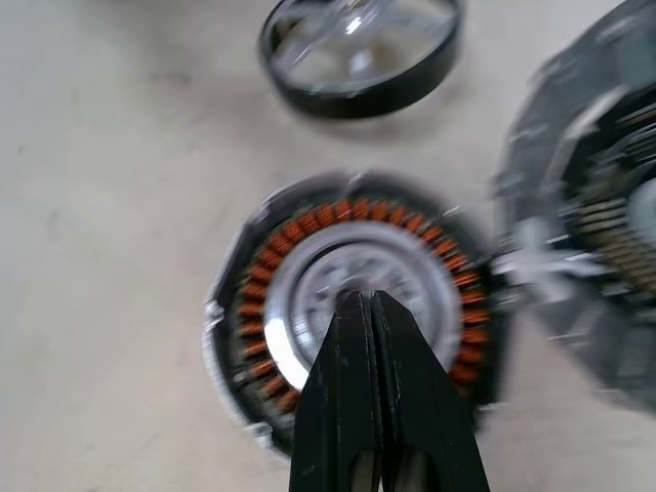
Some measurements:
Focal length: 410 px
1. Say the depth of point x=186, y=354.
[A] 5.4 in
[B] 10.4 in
A
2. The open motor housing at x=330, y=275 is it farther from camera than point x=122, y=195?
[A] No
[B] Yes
A
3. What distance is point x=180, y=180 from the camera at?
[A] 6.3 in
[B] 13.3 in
A
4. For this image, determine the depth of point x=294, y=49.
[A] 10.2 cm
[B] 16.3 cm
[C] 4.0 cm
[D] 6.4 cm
B
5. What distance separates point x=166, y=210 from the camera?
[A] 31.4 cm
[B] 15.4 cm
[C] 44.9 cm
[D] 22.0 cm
B
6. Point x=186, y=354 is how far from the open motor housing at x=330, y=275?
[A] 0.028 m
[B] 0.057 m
B
